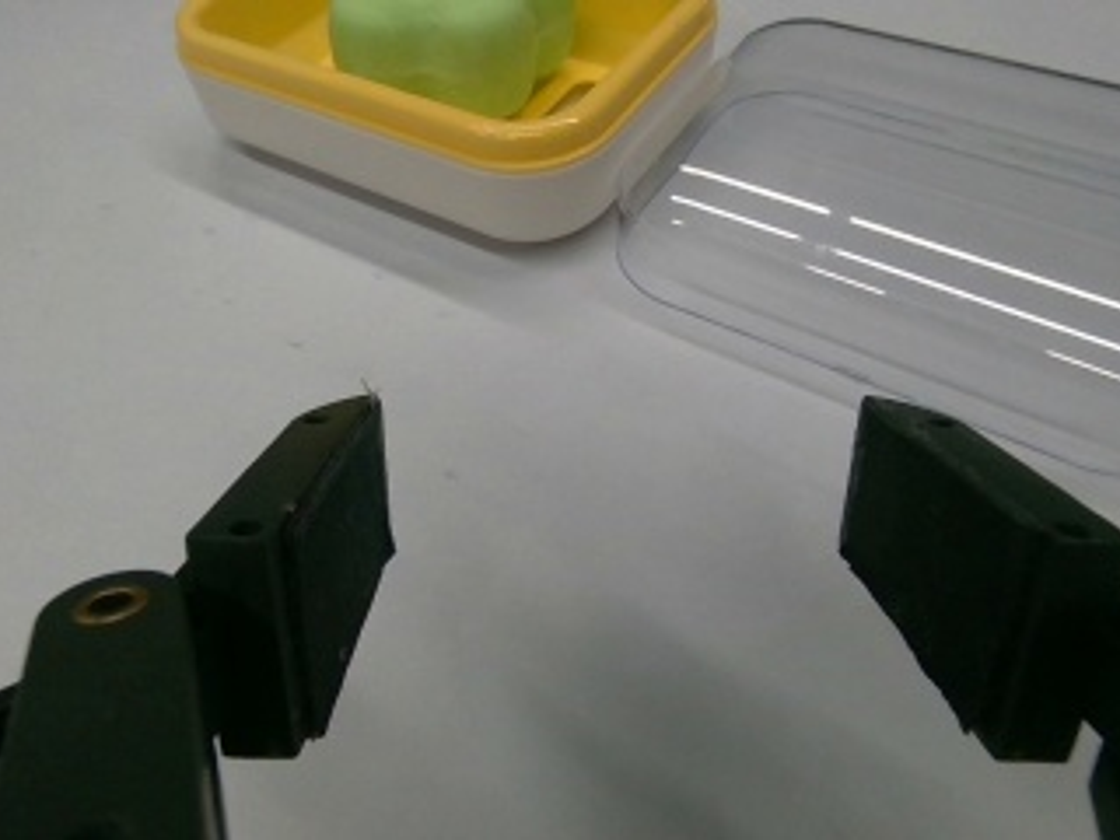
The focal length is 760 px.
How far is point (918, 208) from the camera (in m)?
0.19
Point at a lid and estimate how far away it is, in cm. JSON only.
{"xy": [950, 246], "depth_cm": 18.1}
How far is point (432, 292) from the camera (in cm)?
18.4
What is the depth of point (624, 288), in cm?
18.1
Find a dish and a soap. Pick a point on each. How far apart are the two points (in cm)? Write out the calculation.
Dish: pixel (390, 148), depth ≈ 17.6 cm
Soap: pixel (449, 50), depth ≈ 18.0 cm
Gap across the image ≈ 2.8 cm
Depth gap = 18.0 − 17.6 = 0.4 cm
Distance = √(gap across the image² + depth gap²) = √(2.8² + 0.4²) = 2.8 cm
